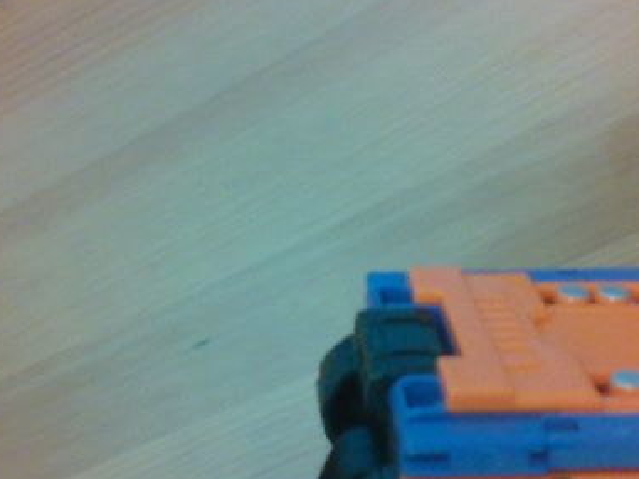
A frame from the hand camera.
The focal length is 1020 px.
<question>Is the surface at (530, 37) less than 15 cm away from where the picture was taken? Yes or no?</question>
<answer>No</answer>
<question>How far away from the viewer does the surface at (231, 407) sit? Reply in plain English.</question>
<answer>About 35.3 cm.</answer>
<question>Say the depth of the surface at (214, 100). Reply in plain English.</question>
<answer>It's roughly 35.0 cm from the lens.</answer>
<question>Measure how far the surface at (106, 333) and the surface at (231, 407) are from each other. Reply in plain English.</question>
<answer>5.2 cm or so.</answer>
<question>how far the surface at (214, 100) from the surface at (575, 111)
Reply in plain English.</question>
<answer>That's roughly 12.0 cm.</answer>
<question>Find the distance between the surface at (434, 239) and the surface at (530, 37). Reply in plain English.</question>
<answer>They're about 7.1 cm apart.</answer>
